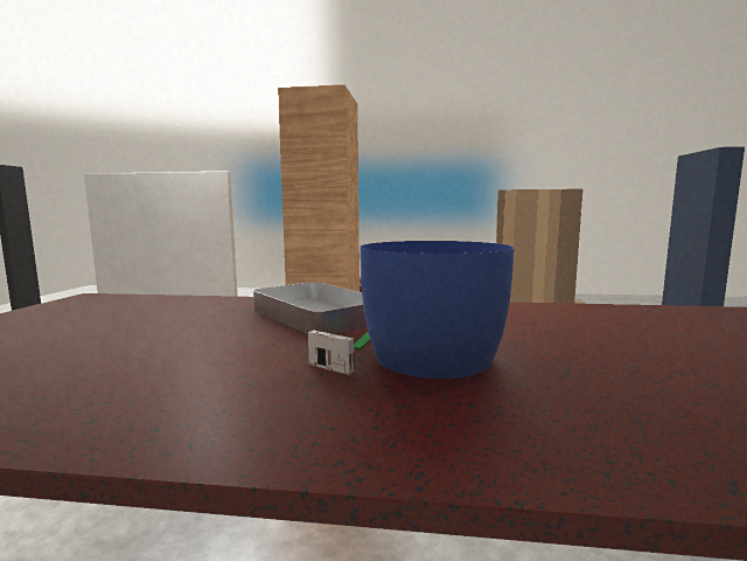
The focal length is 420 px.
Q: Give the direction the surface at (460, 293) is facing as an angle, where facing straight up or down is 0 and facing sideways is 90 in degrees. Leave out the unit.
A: 87
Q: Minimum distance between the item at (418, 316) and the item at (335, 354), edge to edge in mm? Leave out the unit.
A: 36
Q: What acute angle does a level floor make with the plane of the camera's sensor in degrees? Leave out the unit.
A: 81
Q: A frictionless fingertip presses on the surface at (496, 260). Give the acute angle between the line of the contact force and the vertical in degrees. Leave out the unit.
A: 90
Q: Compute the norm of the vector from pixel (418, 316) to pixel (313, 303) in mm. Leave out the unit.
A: 573
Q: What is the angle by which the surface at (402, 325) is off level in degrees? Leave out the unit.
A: 82
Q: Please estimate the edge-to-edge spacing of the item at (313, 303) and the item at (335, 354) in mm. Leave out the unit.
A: 147
